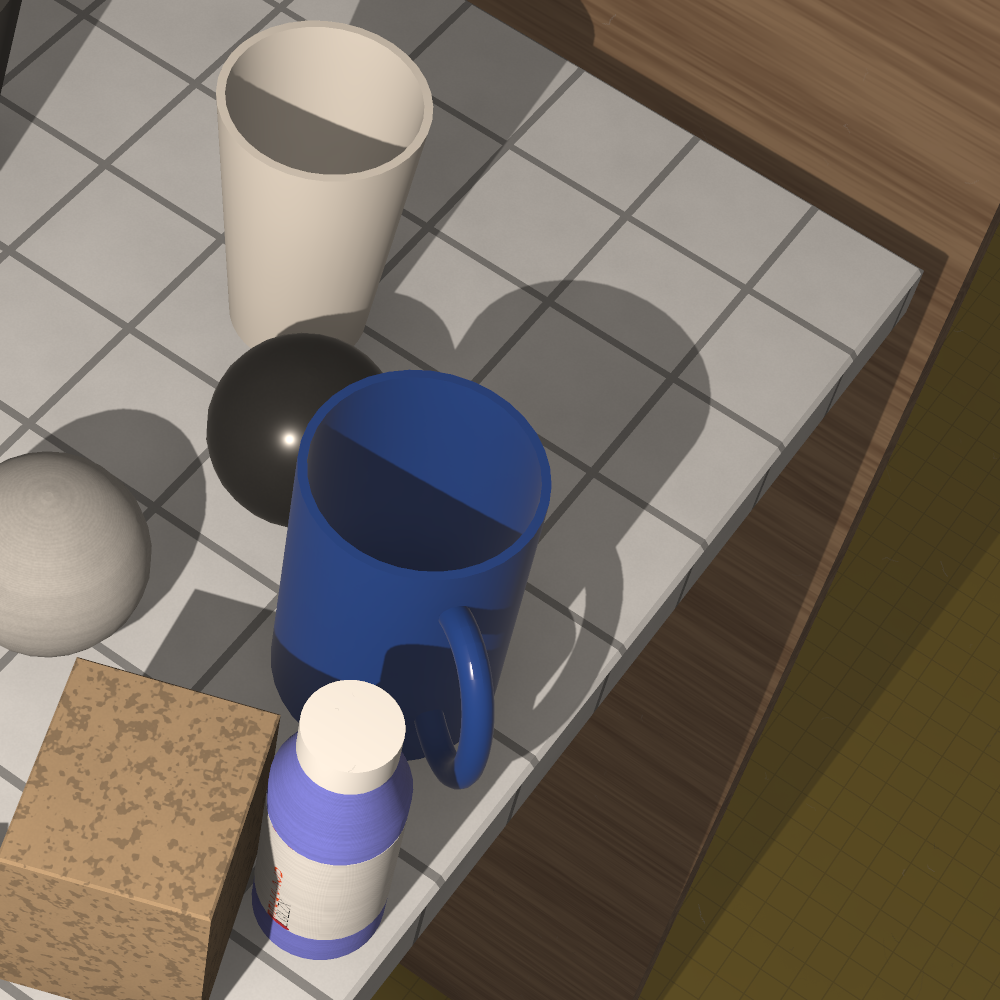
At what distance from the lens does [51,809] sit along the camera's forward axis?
2.388 feet

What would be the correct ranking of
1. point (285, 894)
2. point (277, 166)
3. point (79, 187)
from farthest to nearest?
point (79, 187)
point (277, 166)
point (285, 894)

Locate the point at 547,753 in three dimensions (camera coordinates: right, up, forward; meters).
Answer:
(0.016, -0.085, 0.862)

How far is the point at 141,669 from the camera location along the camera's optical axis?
0.852 m

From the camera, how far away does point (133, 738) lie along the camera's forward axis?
2.442ft

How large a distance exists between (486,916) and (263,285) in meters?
0.865

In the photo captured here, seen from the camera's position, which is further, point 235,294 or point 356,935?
point 235,294

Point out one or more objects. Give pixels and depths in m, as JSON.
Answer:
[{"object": "ball", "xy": [67, 554], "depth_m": 0.802}, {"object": "bottle", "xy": [333, 823], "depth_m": 0.734}]

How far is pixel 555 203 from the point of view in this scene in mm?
996

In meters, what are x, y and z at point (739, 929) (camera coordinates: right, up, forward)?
(0.174, -0.312, 1.864)

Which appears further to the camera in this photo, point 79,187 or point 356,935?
point 79,187

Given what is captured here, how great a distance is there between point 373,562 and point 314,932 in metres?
0.120

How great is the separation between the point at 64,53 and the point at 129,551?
0.272 m

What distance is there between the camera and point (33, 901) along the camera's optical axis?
0.733m

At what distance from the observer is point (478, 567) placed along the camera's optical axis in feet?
2.494

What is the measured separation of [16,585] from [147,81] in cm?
27.6

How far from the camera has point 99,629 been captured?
0.820 meters

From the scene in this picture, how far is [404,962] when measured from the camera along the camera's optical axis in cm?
180.4
